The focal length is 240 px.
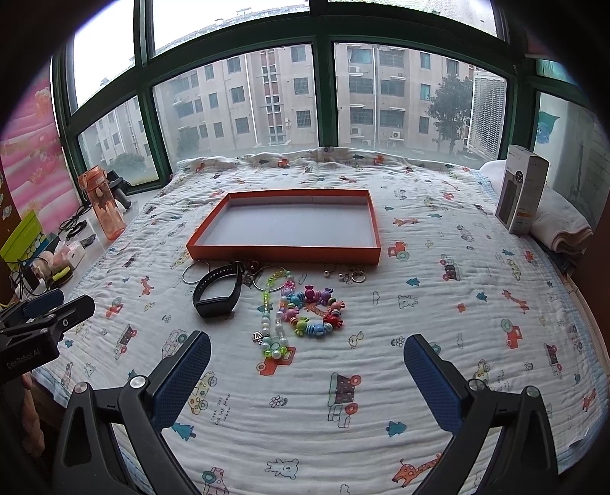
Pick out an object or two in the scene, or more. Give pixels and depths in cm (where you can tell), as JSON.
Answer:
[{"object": "orange water bottle", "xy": [101, 208]}, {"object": "colourful bead bracelet", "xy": [315, 312]}, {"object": "white box", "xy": [522, 194]}, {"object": "empty orange tray", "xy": [284, 253], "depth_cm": 32.8}, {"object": "black wristband", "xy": [217, 291]}, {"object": "silver hoop", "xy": [191, 273]}]

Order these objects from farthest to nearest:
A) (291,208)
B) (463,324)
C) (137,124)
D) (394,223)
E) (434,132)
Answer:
(137,124) > (434,132) > (291,208) > (394,223) > (463,324)

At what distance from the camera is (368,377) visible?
0.663 feet

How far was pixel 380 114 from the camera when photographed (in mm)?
554

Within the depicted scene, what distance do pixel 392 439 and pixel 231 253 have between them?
31.6 cm

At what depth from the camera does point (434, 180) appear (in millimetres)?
526

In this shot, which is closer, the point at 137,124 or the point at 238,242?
the point at 238,242

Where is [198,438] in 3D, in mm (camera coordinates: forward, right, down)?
(157, -101, 164)

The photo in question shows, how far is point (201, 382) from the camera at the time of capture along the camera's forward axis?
0.20 meters

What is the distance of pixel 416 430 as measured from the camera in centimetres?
15.2

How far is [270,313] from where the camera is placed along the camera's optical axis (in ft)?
0.90

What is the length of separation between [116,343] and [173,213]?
1.181 ft

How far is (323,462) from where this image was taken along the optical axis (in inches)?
5.57

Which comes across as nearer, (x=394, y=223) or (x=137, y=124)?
(x=394, y=223)

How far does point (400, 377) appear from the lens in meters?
0.20

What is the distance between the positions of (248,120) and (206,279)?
55.5 cm

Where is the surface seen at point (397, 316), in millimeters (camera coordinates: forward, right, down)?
(253, 106, 62)

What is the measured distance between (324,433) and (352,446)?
28 millimetres
